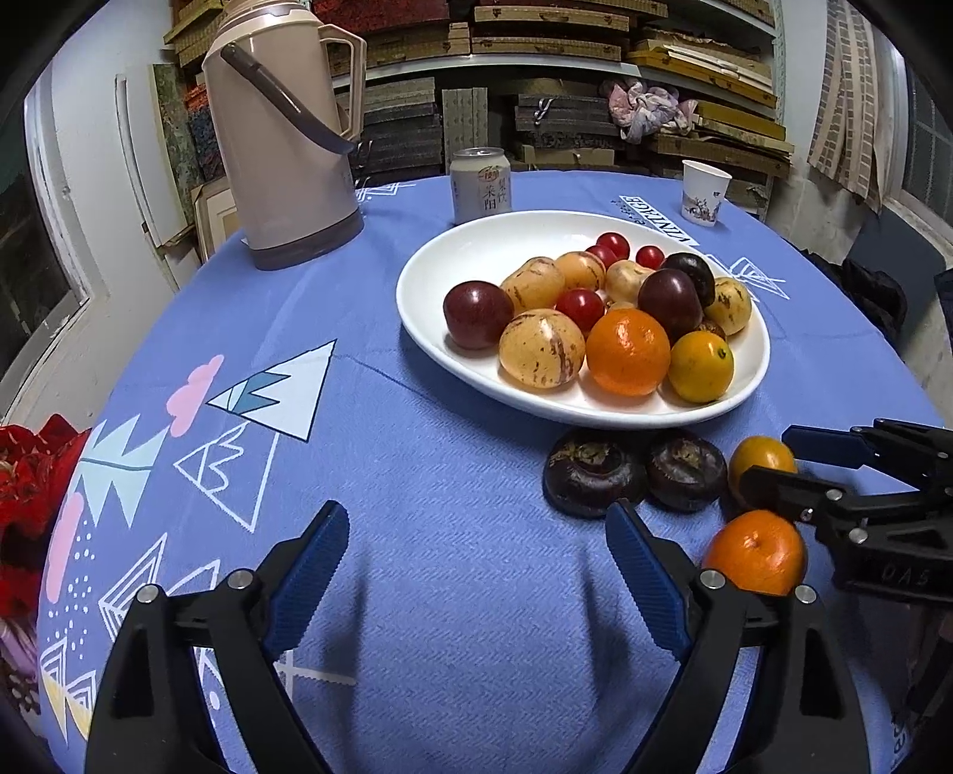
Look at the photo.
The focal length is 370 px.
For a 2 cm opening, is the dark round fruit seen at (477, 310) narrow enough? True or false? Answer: False.
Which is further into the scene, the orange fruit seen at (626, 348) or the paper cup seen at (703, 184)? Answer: The paper cup.
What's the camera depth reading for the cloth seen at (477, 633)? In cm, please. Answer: 12.4 cm.
